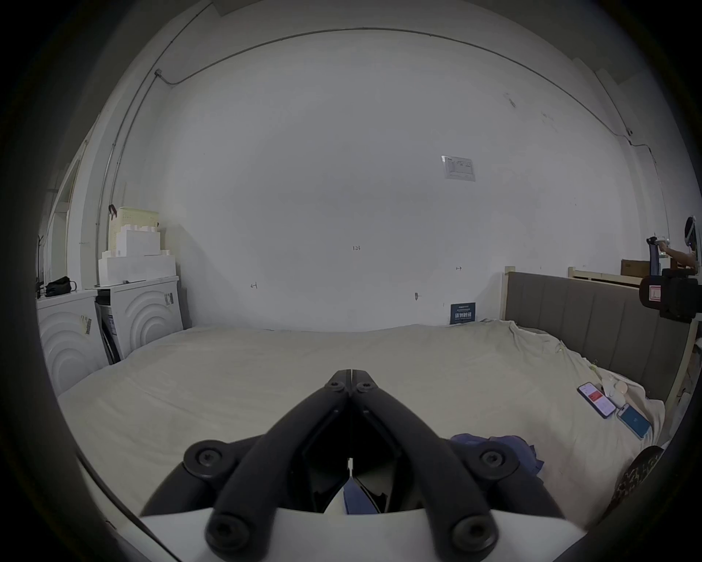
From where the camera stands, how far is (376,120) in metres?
1.052

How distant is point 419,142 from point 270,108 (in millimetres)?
1068

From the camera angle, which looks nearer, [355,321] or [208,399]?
[208,399]

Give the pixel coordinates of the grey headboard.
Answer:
(593, 324)

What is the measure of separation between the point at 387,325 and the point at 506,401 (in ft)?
2.667

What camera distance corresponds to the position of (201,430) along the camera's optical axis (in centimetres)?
33.0

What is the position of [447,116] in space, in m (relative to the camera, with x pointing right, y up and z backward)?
(0.655, 1.126, -1.016)

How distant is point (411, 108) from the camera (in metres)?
1.026

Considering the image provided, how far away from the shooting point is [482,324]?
102.8 centimetres

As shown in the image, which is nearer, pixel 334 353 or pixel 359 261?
pixel 334 353

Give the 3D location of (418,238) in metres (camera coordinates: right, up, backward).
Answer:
(0.383, 0.245, -1.126)

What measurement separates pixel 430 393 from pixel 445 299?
75.4cm

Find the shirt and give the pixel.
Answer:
(524,454)

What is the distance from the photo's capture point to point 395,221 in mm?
1122

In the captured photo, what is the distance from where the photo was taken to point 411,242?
44.50 inches

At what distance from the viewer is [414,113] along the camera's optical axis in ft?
3.382

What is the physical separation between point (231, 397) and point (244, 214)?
3.506 ft

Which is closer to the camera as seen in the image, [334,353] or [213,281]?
[334,353]

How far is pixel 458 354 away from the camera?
730 mm
